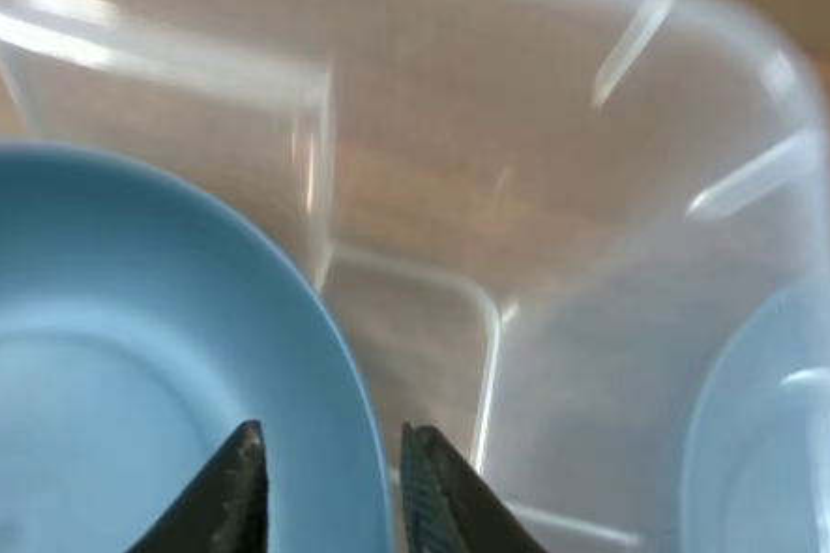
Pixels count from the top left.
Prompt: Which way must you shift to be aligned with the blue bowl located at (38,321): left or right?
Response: left

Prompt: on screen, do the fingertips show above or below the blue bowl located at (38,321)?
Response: below

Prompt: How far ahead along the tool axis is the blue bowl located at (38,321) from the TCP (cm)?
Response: approx. 6.4 cm

